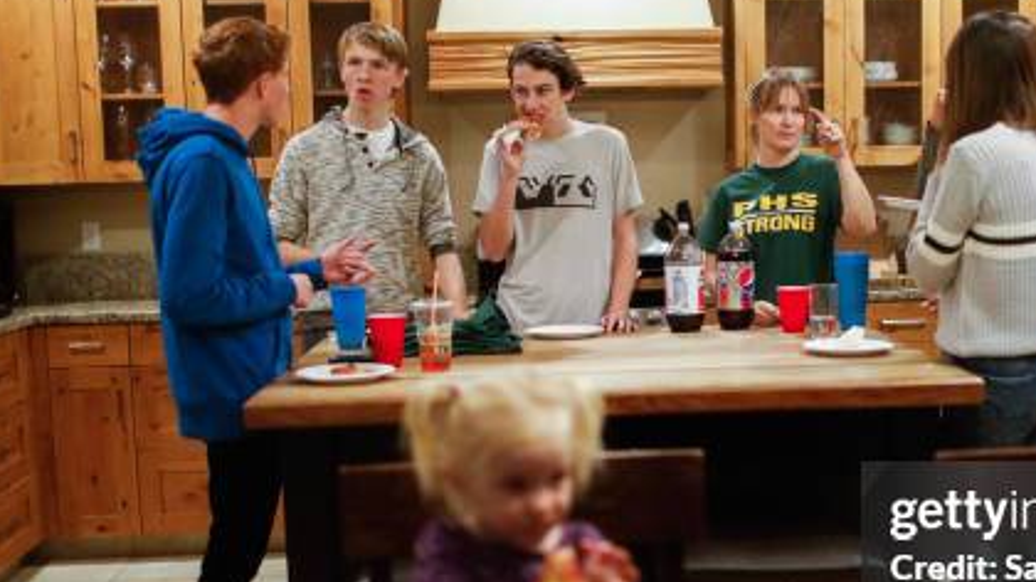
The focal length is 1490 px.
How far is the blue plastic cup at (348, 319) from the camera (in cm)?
258.8
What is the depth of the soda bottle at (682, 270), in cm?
303.5
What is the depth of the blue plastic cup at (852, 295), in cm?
287.5
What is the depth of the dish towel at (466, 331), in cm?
275.6
